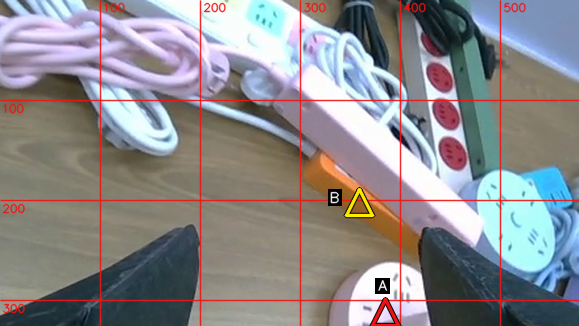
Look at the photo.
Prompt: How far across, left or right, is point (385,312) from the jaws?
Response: right: 49 mm

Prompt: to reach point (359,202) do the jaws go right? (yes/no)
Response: yes

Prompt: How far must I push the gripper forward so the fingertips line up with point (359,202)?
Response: approx. 178 mm

